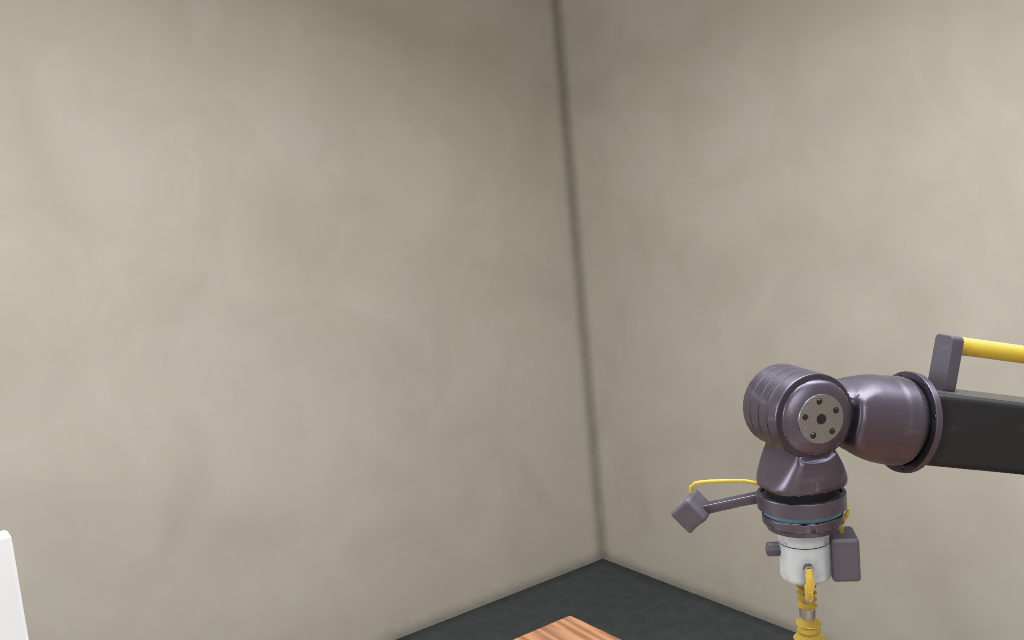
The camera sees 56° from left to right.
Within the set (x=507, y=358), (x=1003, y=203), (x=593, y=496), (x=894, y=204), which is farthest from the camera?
(x=593, y=496)

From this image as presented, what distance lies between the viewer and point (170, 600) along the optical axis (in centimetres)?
268.1

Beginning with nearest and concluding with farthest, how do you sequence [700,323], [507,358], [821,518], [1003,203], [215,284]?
[821,518], [1003,203], [215,284], [700,323], [507,358]

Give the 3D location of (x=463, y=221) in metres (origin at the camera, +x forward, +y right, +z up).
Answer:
(3.173, -0.158, 0.321)

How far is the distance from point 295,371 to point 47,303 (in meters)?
0.70

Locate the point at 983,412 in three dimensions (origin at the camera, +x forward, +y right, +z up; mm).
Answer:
(785, 380, -75)

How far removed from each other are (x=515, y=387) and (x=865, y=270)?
4.153 ft

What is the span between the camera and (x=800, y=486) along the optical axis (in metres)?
0.75

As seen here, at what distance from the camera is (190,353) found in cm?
267.6

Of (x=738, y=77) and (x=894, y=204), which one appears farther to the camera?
(x=738, y=77)

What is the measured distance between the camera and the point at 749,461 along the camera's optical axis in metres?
2.95

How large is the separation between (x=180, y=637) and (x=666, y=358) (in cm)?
168.1

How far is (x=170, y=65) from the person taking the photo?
260.2 cm

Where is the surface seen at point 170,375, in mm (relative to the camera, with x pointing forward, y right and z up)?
(2647, -929, -151)

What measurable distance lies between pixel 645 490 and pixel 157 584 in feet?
5.24

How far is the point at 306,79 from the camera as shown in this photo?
2.83m

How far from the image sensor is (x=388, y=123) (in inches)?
117.85

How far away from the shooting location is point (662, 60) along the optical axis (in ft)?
9.80

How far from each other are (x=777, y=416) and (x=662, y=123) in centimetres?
240.1

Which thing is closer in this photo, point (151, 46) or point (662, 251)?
point (151, 46)

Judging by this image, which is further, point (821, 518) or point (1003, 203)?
point (1003, 203)

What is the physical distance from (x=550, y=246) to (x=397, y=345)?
0.68 metres

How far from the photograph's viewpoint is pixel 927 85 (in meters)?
2.31
